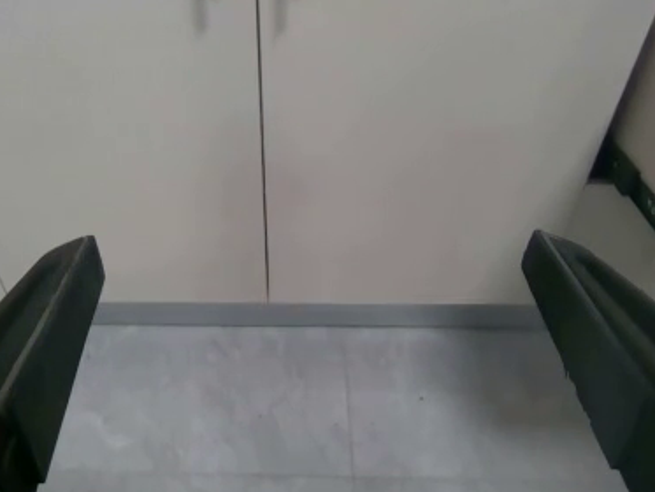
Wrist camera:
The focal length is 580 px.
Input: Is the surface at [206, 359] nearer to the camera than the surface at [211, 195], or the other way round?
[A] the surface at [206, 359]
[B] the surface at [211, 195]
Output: [B]
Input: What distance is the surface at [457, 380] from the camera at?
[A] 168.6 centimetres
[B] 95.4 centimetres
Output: [B]
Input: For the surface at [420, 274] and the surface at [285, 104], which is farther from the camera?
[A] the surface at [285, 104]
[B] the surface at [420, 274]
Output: [B]
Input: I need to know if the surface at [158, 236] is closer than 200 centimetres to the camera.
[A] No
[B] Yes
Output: [B]
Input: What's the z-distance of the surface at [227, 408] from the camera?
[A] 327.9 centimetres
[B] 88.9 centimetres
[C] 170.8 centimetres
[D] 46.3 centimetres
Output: [B]
